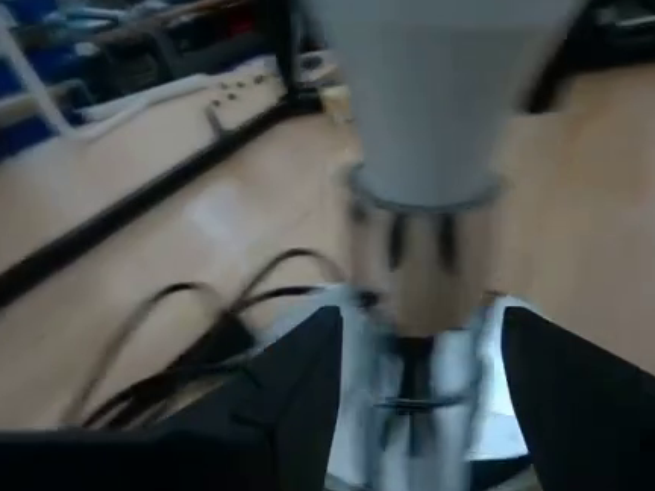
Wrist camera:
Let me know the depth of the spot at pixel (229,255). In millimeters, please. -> Maybe 347 mm.
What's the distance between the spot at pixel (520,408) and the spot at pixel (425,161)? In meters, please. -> Around 0.053 m, point to point.
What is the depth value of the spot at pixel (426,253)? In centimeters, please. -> I'd say 8.4 cm.
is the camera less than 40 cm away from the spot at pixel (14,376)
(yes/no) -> Yes.
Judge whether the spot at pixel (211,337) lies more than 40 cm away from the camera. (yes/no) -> No.
